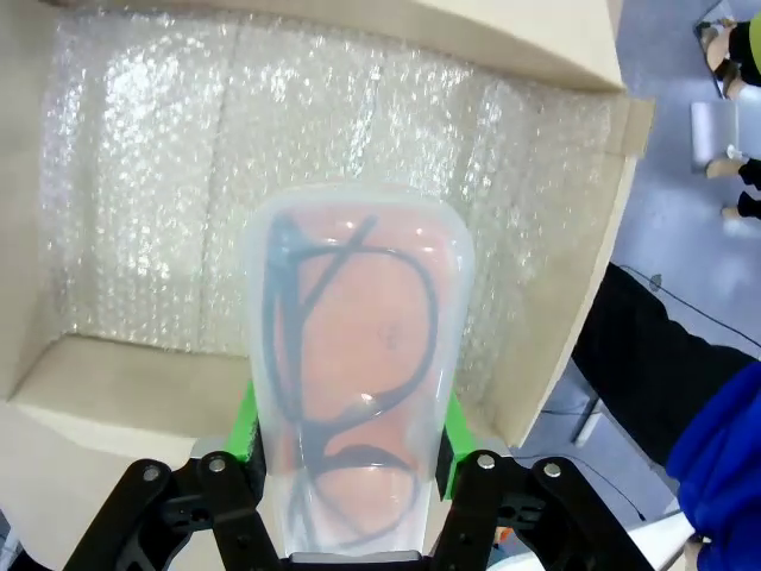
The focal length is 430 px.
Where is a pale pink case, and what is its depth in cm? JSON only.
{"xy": [353, 358], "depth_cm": 11.4}
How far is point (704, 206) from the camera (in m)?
1.48
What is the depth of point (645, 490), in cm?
216.6
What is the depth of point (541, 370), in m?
0.27
